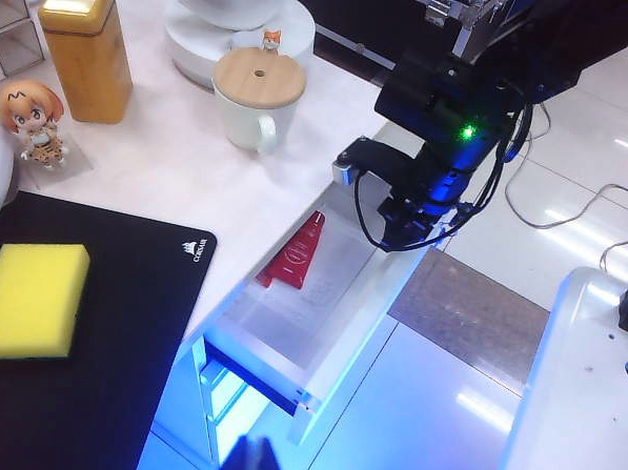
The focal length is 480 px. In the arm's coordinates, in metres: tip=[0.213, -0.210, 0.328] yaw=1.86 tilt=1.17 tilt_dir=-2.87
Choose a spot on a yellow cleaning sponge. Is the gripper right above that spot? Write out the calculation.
Yellow cleaning sponge: at (28, 300)
Going straight down, the gripper lands: below the image
Offset right in the image ≈ -0.206 m
Offset up in the image ≈ 0.181 m
Image right, in the arm's axes = (cos(yaw), sin(yaw)) = (cos(1.86), sin(1.86)) = (-0.285, 0.958)
Image up, in the arm's axes = (-sin(yaw), cos(yaw)) = (-0.958, -0.285)
Move = offset right × image right + offset up × image up = -0.206 × (-0.285, 0.958) + 0.181 × (-0.958, -0.285) = (-0.115, -0.249) m
Target = tip + move = (0.213, -0.210) + (-0.115, -0.249) = (0.098, -0.459) m
Distance to move = √((-0.115)² + (-0.249)²) = 0.274 m
Lined up (within 0.02 m)? 0.274 ≥ 0.02, so no
